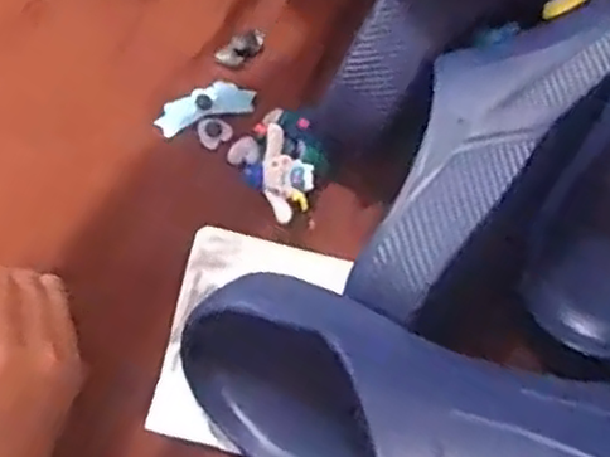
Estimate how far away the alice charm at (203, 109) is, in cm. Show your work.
Opposite edges: (153, 124), (254, 92)
Real size ≈ 6.8 cm
Apparent size = √((254 − 153)² + (124 − 92)²) = 106 px
Focal length ≈ 860 px
Distance from the camera = focal length × real size ÷ apparent size = 860 × 6.8 ÷ 106 = 55.2 cm
